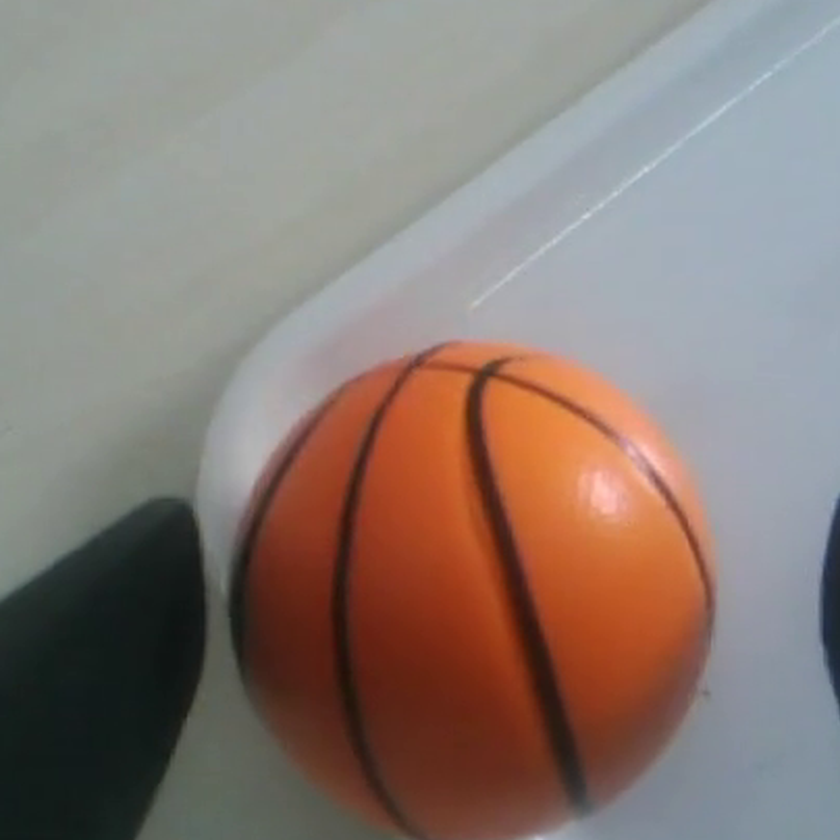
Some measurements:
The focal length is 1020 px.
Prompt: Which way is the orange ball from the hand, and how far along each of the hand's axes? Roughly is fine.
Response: 6mm left, 11mm up, 13mm back

